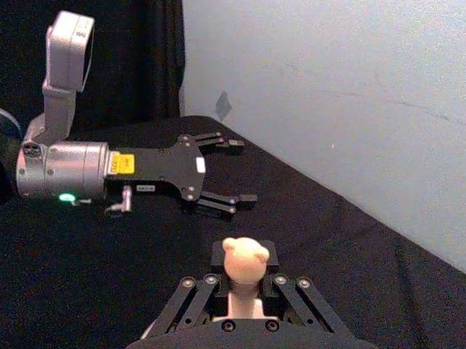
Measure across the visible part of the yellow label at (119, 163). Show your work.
Physical size ≈ 2.2 cm
Edges: (111, 163), (134, 163)
Size in pixels = 134 − 111 = 23 px
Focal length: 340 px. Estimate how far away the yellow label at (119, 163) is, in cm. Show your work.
Depth = focal length × physical size / size in pixels = 340 × 2.2 / 23 = 32.5 cm
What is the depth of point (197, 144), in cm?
37.6
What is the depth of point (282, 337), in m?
0.09
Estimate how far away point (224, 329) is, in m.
0.10
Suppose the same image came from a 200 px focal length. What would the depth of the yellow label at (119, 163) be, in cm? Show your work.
Depth = focal length × physical size / size in pixels = 200 × 2.2 / 23 = 19.1 cm
